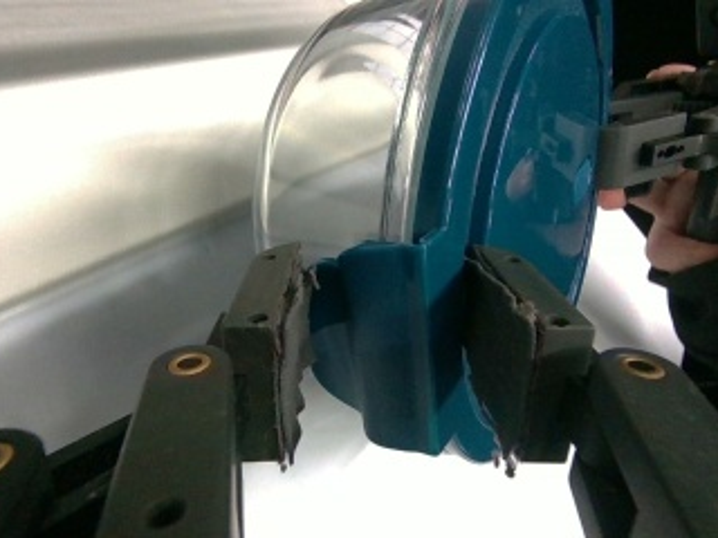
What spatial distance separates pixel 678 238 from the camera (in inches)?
10.96

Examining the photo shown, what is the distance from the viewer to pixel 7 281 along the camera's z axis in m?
0.144

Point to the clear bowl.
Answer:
(337, 146)

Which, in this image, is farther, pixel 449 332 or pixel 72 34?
pixel 72 34

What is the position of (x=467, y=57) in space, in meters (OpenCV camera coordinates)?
(0.021, -0.041, 0.095)

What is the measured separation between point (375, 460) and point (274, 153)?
130 mm

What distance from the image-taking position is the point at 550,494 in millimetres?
249

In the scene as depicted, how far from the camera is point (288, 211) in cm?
14.9

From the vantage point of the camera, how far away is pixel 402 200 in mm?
98

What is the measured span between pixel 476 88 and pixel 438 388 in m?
0.061

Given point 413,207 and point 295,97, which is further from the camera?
point 295,97

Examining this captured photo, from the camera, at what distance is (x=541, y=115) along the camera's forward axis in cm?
14.3

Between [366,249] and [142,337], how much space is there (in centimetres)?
11.4

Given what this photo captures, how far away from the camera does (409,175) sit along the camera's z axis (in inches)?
3.82

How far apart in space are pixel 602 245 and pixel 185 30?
362 millimetres

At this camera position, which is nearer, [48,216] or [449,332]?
[449,332]

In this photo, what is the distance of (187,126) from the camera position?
0.212 m

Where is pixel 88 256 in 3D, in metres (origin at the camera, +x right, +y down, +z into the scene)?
(-0.092, -0.004, 0.162)
